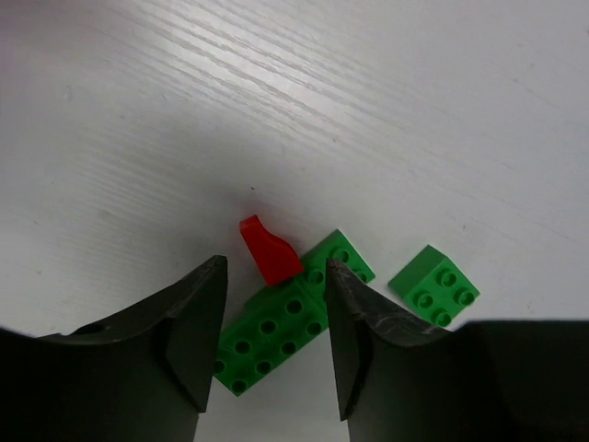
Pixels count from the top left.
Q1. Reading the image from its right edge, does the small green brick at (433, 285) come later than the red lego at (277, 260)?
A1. no

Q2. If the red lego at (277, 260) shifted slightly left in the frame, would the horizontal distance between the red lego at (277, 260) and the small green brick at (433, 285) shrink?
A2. no

